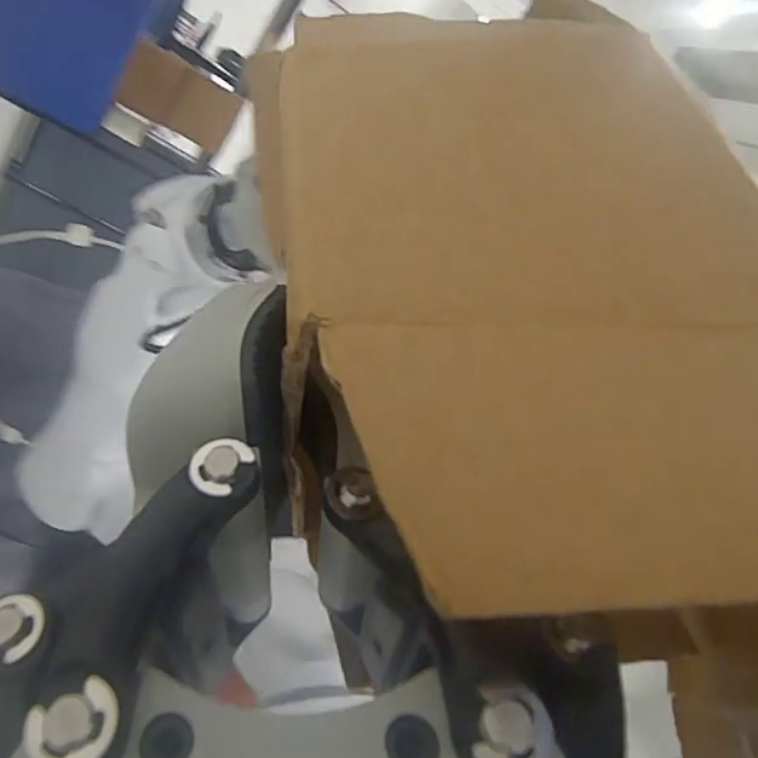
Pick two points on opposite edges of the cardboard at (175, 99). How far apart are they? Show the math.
Actual size ≈ 8.1 cm
Edge pixels: (162, 125), (193, 67)
Apparent size = √((193 − 162)² + (125 − 67)²) = 66 px
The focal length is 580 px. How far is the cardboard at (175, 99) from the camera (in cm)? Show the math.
Distance from the camera = focal length × actual size / apparent size = 580 × 8.1 / 66 = 71.2 cm
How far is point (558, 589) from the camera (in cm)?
6.7
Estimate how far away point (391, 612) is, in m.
0.078
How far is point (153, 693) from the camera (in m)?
0.063
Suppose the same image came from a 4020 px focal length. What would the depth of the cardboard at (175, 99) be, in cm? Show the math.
Distance from the camera = focal length × actual size / apparent size = 4020 × 8.1 / 66 = 493.4 cm
